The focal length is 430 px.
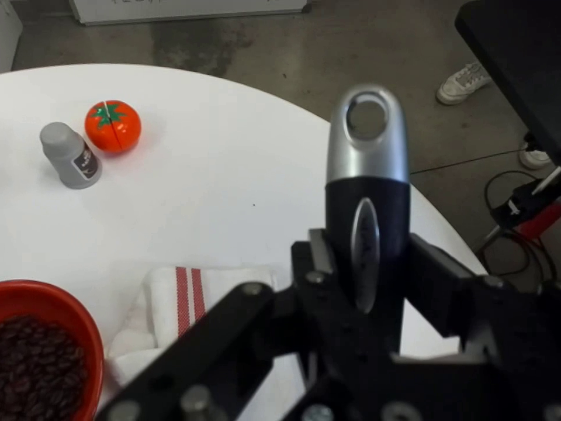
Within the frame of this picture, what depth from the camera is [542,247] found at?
4.448 feet

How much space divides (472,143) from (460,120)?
111 mm

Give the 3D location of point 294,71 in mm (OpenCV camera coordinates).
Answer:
(58, -569, 1750)

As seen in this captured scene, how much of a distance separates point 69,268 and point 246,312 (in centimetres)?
37.8

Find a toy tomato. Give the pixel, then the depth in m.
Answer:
[113,126], 0.460 m

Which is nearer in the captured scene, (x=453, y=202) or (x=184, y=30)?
(x=453, y=202)

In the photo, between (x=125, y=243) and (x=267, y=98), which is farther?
(x=267, y=98)

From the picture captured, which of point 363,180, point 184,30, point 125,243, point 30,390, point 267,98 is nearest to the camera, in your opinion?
point 363,180

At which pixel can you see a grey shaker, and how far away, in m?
[71, 154], 0.428 m

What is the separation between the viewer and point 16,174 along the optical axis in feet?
1.551

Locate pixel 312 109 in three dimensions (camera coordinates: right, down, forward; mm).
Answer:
(123, -385, 1635)

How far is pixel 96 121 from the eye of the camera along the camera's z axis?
18.05 inches

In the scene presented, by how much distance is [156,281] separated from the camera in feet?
1.269

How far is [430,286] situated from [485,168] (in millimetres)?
1548

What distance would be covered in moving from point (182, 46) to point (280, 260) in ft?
5.172

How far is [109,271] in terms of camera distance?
16.93 inches

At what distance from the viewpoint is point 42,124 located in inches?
19.96

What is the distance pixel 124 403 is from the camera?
81mm

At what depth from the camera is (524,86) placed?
1.355ft
